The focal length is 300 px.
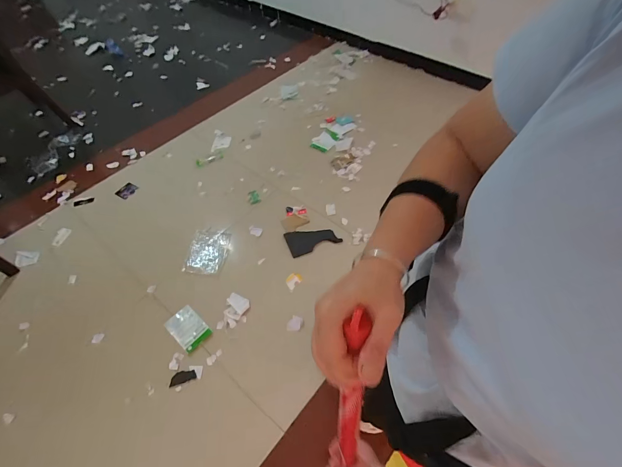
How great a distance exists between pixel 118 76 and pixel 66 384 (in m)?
2.161

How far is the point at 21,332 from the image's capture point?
3.830 ft

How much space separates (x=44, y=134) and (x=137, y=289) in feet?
4.380

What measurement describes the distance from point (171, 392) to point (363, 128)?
1.606m

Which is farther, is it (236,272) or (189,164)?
(189,164)

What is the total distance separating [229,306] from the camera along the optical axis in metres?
1.226

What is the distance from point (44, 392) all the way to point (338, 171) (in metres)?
1.517

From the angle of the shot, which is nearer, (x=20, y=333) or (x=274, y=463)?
(x=274, y=463)

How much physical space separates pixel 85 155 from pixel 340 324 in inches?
83.88

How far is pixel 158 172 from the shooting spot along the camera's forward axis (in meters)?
1.669

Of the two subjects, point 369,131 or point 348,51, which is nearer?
point 369,131

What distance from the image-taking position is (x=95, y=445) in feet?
3.170

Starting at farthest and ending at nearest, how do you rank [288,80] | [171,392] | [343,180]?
[288,80] > [343,180] > [171,392]

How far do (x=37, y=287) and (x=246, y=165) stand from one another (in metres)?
1.091

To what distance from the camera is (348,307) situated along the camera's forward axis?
0.241m

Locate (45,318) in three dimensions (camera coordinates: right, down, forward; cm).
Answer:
(-107.2, 34.2, 121.7)

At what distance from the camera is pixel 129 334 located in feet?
3.848

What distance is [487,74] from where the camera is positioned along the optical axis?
2.067m

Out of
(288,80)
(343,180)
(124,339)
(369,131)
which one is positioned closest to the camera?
(124,339)

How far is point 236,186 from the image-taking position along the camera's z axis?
5.264ft

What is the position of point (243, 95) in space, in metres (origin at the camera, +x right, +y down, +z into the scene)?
(-0.444, -0.908, 2.027)

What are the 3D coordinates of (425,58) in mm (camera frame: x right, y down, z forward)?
(758, -1156, 2045)

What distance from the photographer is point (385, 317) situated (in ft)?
0.773
